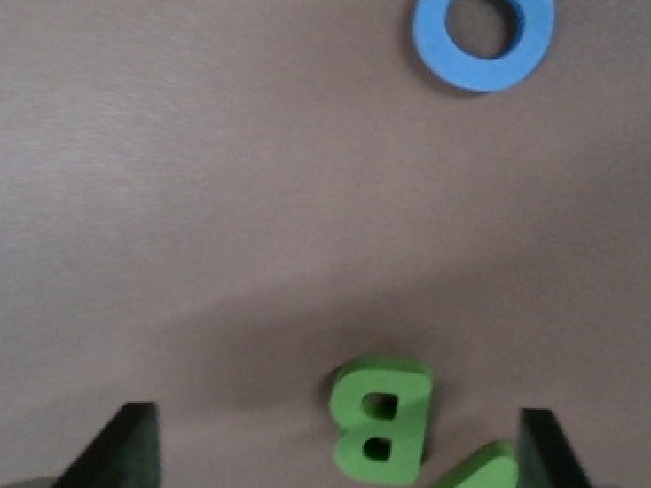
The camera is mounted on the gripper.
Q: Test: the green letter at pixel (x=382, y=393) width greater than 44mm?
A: No.
